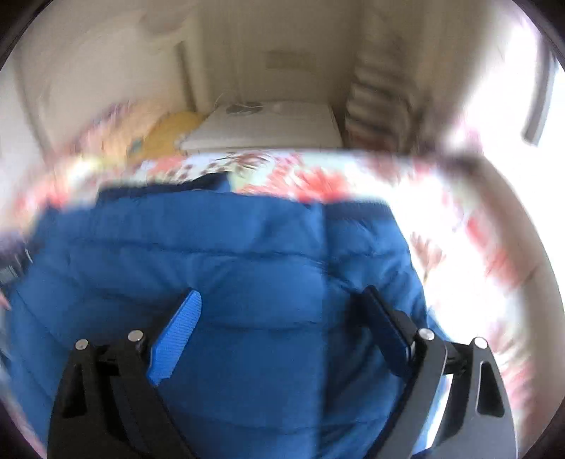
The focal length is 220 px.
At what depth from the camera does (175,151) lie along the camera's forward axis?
67.9 centimetres

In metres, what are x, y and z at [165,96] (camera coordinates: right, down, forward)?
(-0.577, -0.675, 0.801)

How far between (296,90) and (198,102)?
0.456 meters

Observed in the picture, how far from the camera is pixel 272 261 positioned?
0.131 metres

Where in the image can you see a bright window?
[512,88]

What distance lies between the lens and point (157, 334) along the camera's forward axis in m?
0.069

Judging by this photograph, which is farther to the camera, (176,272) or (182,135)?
(182,135)

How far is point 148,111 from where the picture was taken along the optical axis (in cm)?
77.8

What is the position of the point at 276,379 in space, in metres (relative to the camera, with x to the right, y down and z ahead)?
(-0.003, 0.072, 0.091)

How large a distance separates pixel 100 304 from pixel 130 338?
0.273 feet

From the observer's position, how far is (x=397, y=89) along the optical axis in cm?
48.3

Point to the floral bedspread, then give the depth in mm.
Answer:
(318, 177), 267 mm

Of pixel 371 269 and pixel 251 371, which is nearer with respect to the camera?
pixel 251 371

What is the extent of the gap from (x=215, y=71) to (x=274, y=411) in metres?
1.095

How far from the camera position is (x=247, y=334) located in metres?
0.108

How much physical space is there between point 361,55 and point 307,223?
2.362ft

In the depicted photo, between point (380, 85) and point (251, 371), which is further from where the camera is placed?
point (380, 85)

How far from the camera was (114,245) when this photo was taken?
0.442 feet

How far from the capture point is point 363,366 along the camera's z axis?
0.312 ft
